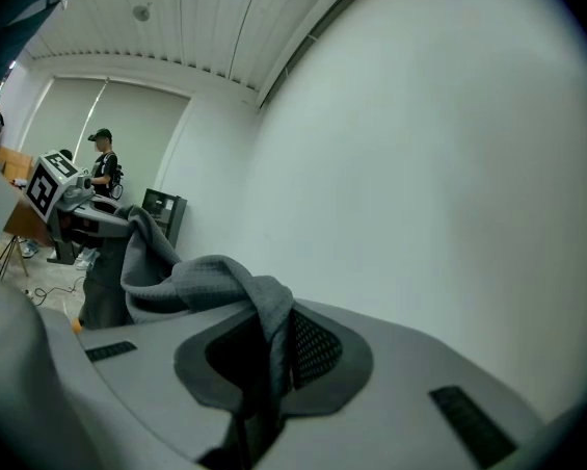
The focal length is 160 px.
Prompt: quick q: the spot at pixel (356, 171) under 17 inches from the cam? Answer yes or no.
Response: Yes

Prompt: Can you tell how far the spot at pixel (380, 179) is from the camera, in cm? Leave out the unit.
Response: 29.0

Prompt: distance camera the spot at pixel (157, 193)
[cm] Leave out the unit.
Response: 122.3

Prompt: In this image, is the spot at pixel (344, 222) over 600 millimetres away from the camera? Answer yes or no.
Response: No

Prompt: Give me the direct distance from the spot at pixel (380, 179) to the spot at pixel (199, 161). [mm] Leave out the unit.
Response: 2075

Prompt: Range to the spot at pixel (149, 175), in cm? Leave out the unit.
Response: 148.3

